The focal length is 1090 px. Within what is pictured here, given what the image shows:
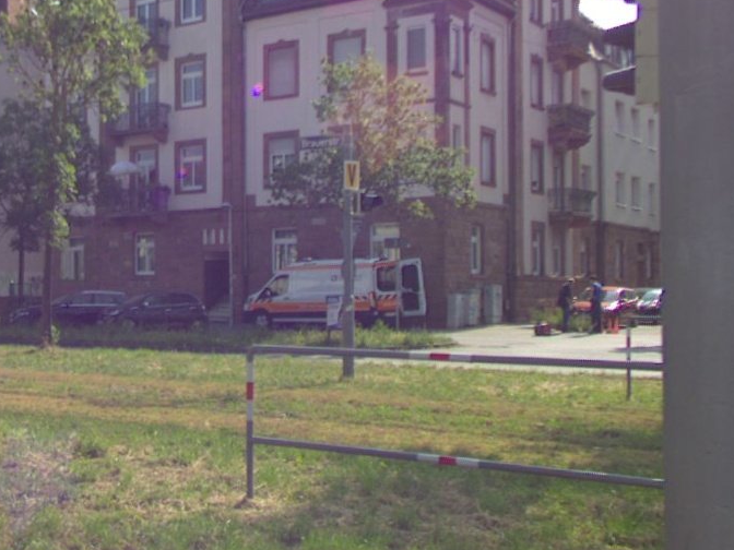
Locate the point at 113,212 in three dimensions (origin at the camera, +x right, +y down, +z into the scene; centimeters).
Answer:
(-1071, -259, 4578)

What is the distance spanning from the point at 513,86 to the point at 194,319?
63.6 ft

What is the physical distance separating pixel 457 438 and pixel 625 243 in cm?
4995

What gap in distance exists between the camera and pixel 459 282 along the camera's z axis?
40703mm

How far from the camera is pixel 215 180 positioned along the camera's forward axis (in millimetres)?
43582

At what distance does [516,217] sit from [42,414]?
36210 mm

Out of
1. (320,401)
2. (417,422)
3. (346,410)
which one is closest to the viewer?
(417,422)

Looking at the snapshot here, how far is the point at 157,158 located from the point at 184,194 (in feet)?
6.60

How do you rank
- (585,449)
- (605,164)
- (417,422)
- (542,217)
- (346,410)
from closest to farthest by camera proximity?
(585,449), (417,422), (346,410), (542,217), (605,164)

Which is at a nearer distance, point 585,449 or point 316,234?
point 585,449

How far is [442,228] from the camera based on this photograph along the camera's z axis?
130 ft

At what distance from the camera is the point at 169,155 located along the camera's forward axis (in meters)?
44.6

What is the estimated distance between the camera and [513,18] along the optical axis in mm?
44988

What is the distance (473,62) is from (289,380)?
28.6 metres

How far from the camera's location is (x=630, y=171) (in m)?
59.2

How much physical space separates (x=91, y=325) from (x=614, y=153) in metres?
32.5

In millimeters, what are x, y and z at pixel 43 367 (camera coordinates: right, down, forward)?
(-5111, 1464, 16940)

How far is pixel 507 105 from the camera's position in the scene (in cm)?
4499

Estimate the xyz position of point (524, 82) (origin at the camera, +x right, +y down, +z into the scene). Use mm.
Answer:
(6001, -7450, 46139)

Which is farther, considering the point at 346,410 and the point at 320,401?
the point at 320,401

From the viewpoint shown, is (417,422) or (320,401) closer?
(417,422)

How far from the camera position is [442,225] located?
130 feet

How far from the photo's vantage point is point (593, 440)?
9722 mm
